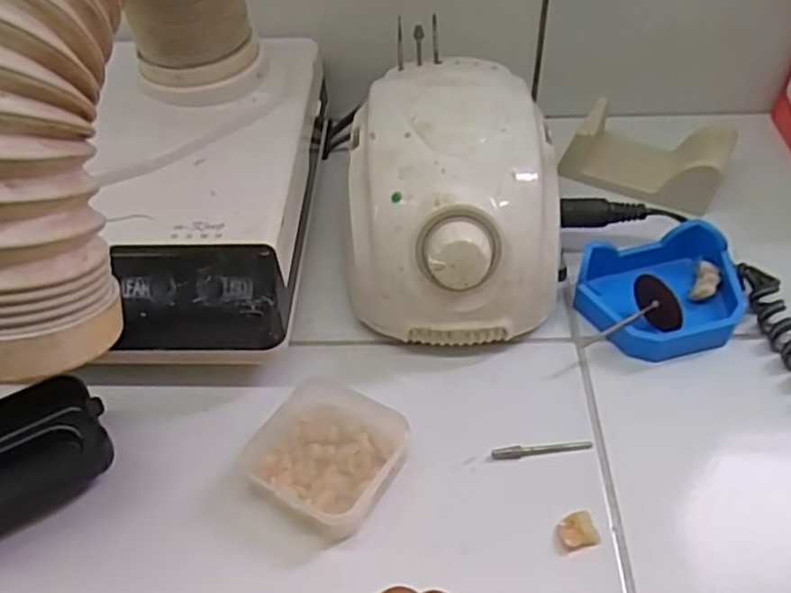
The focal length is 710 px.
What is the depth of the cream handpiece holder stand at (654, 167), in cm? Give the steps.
Endpoints: (575, 132), (724, 173)
True size ≈ 9.0 cm
Size in the image = sqrt((724 - 575)^2 + (173 - 132)^2) = 155 px
Distance = focal length * true size / size in the image = 710 * 9.0 / 155 = 41.2 cm
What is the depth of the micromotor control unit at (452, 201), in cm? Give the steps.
Endpoints: (452, 58), (452, 345)
True size ≈ 14.5 cm
Size in the image = 345 - 58 = 287 px
Distance = focal length * true size / size in the image = 710 * 14.5 / 287 = 35.9 cm
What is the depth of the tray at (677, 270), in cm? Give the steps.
Endpoints: (574, 308), (737, 270)
True size ≈ 8.2 cm
Size in the image = sqrt((737 - 574)^2 + (308 - 270)^2) = 167 px
Distance = focal length * true size / size in the image = 710 * 8.2 / 167 = 34.9 cm
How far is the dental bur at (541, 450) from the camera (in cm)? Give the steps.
Endpoints: (490, 456), (591, 442)
True size ≈ 4.4 cm
Size in the image = sqrt((591 - 490)^2 + (456 - 442)^2) = 102 px
Distance = focal length * true size / size in the image = 710 * 4.4 / 102 = 30.6 cm
